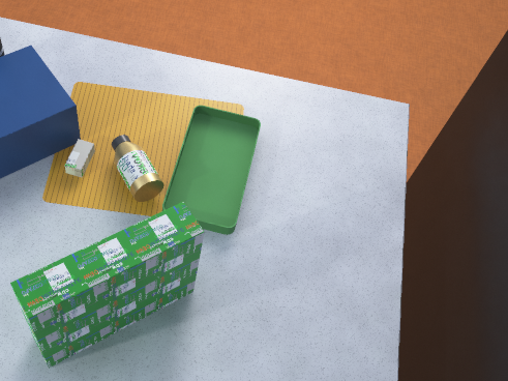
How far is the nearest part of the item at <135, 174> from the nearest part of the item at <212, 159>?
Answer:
About 0.3 inches.
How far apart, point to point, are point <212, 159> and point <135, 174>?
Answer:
About 5.7 inches.
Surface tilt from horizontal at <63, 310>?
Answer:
About 90 degrees.
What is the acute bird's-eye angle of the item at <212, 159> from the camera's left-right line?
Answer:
About 79 degrees.
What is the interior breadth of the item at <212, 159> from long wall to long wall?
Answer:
About 4.3 inches.
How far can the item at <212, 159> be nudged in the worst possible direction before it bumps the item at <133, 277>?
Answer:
About 2.8 inches.
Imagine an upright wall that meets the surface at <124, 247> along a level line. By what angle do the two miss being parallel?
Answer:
About 90 degrees.
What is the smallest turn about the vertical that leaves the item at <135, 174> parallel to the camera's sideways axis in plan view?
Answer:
About 59 degrees.
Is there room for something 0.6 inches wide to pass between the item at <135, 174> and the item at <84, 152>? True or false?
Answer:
True.
